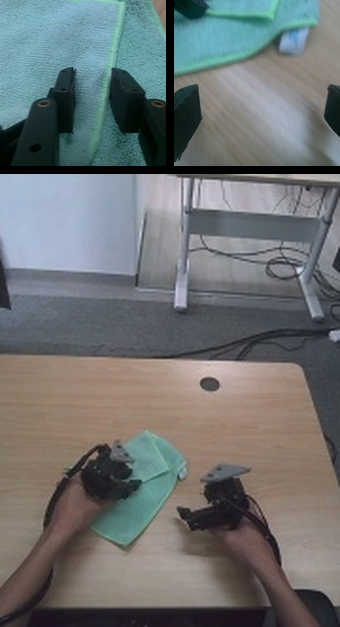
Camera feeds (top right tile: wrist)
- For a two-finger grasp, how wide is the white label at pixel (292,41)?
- 22 mm.
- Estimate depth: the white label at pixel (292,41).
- 133 mm.
